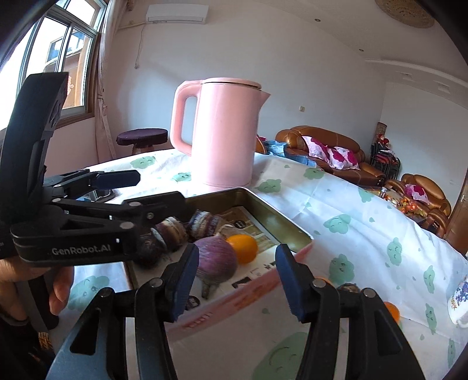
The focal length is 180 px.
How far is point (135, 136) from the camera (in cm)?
158.3
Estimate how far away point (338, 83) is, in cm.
238.4
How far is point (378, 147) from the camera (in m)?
2.87
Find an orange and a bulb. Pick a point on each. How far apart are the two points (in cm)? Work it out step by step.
Orange: at (243, 248), depth ~ 19.6 cm
Bulb: at (216, 263), depth ~ 15.4 cm
Gap across the image ~ 2.5 cm
Depth gap = 19.6 - 15.4 = 4.2 cm
Total distance = sqrt(gap across the image**2 + depth gap**2) = sqrt(2.5**2 + 4.2**2) = 4.9 cm
